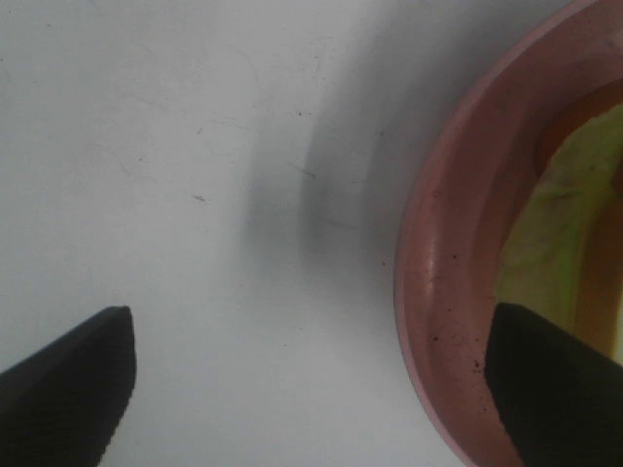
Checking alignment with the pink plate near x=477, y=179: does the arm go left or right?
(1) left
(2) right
2
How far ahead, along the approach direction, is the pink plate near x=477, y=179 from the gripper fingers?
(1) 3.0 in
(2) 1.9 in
1
